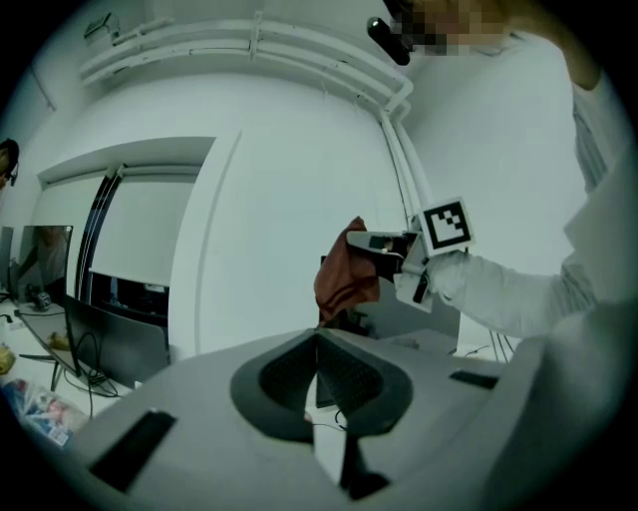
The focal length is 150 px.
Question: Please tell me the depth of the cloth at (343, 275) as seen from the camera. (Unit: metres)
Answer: 0.255 m.

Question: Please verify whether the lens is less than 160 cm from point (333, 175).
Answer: Yes.

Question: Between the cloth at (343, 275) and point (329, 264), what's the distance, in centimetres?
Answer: 3.2 cm.

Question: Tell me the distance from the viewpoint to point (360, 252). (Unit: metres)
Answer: 0.262 m.

